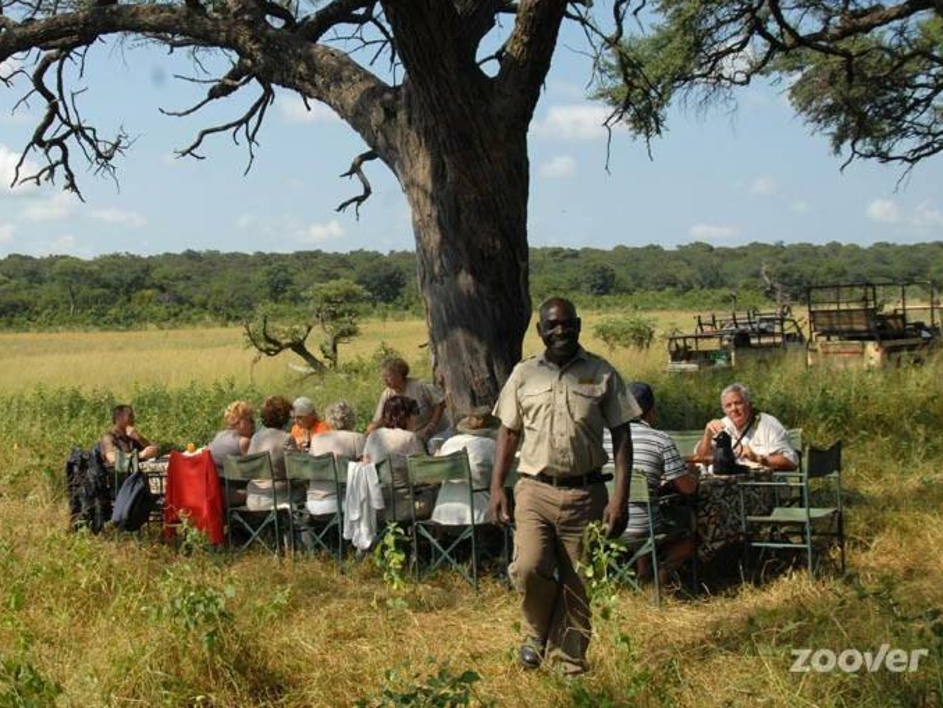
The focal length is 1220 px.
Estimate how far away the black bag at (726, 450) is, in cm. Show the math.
Edges: (723, 430), (723, 475)
Physical size ~ 23.1 cm
Size in pixels = 475 - 430 = 45 px
Depth = focal length * physical size / size in pixels = 1220 * 23.1 / 45 = 626.3 cm
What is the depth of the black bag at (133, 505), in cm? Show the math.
Edges: (137, 471), (127, 531)
Physical size ~ 35.9 cm
Size in pixels = sqrt((137 - 127)**2 + (531 - 471)**2) = 61 px
Depth = focal length * physical size / size in pixels = 1220 * 35.9 / 61 = 718.0 cm
